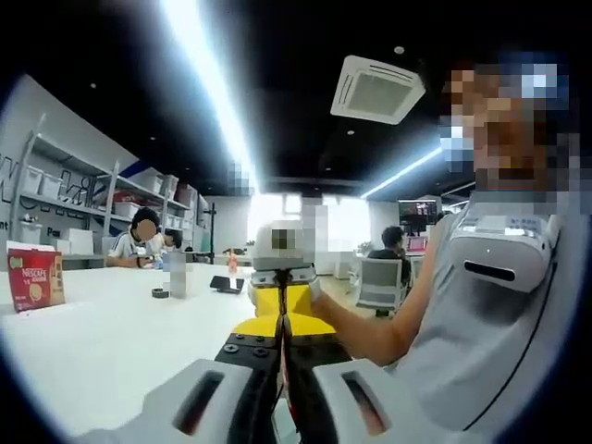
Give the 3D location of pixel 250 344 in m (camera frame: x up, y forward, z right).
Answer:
(-0.051, 0.071, -0.017)

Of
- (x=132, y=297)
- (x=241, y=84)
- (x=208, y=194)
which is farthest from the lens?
(x=208, y=194)

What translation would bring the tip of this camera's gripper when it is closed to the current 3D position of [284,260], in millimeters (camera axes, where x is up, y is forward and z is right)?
(7, 110, -4)

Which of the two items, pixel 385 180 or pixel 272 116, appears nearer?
pixel 272 116

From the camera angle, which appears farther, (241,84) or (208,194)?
(208,194)

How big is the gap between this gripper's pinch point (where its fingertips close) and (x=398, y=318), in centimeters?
33.6

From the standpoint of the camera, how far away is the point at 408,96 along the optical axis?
1484 mm

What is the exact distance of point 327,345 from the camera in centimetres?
6.7

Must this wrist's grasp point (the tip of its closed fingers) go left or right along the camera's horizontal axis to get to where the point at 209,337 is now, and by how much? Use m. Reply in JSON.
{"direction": "left", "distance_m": 0.197}

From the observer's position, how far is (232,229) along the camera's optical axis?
491.3 cm

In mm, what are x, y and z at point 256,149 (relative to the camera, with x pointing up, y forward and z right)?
(1329, 3237, -584)

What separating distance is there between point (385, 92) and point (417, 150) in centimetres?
190.3

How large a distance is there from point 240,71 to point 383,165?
330.0 centimetres

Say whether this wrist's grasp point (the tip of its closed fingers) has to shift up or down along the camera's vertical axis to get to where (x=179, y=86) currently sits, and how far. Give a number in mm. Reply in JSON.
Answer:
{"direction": "up", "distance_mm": 1638}

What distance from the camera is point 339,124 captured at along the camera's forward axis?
2.47 m

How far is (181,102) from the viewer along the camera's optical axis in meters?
1.83

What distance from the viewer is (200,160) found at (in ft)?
11.22

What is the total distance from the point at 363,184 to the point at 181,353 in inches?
205.23

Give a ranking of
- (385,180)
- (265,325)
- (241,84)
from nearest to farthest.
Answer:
(265,325) → (241,84) → (385,180)

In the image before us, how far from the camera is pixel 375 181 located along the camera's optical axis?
15.316 ft

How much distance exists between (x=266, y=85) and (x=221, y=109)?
63.4cm

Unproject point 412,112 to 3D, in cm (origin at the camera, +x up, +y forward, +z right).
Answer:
(149.2, 189.4, 162.3)

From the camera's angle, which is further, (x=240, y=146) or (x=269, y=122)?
(x=240, y=146)

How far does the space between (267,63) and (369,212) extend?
15.212 feet

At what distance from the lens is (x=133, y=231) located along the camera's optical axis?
1296mm

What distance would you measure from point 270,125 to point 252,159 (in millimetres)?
1167

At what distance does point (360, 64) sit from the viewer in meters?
1.21
